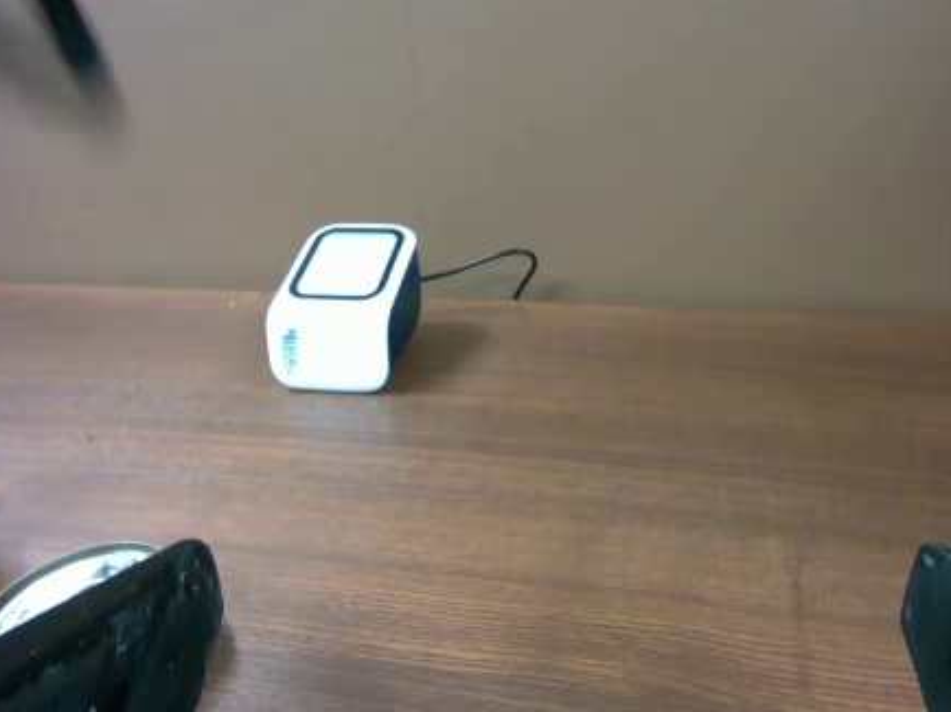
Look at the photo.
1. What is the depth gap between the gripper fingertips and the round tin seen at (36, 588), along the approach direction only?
0.153 m
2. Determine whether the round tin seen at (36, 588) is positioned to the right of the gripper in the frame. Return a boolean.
False
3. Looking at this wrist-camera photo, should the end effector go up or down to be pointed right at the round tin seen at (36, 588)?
Down
